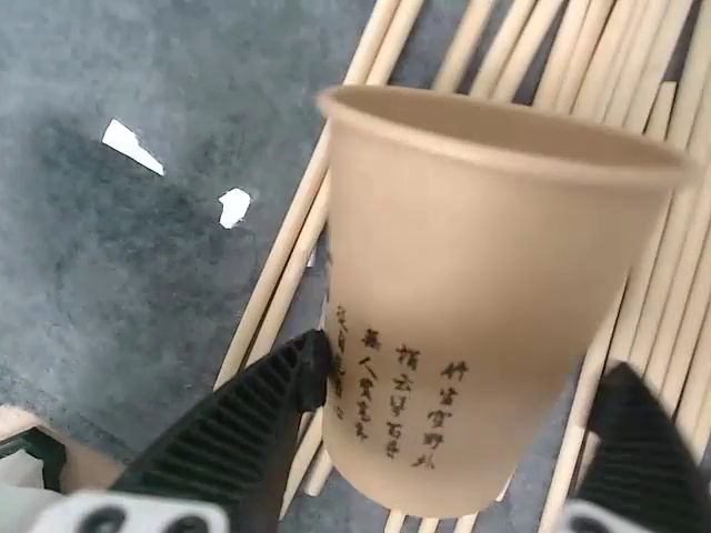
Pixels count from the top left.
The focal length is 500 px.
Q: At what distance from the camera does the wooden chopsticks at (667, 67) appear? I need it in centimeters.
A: 13.9
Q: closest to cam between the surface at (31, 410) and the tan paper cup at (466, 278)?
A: tan paper cup at (466, 278)
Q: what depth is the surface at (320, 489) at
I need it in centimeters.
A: 17.9
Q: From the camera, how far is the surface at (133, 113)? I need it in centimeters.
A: 15.0
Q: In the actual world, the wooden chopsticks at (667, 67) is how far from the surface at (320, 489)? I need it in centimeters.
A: 17.2
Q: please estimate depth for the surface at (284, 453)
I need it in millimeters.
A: 101
